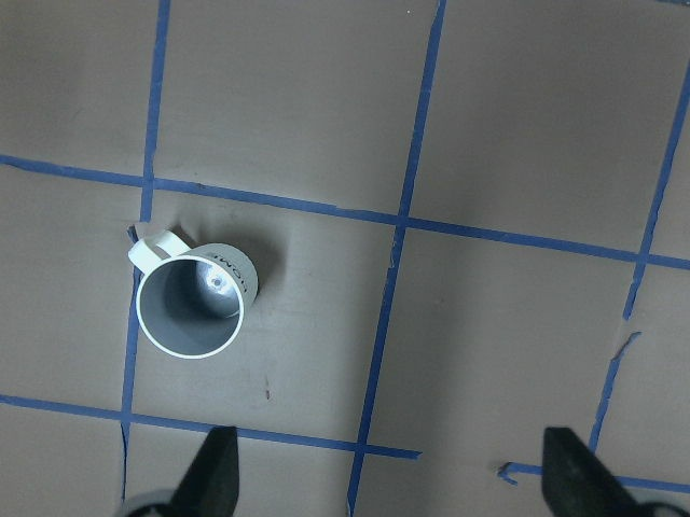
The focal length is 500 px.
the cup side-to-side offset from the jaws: 163 millimeters to the left
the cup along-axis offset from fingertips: 324 millimeters
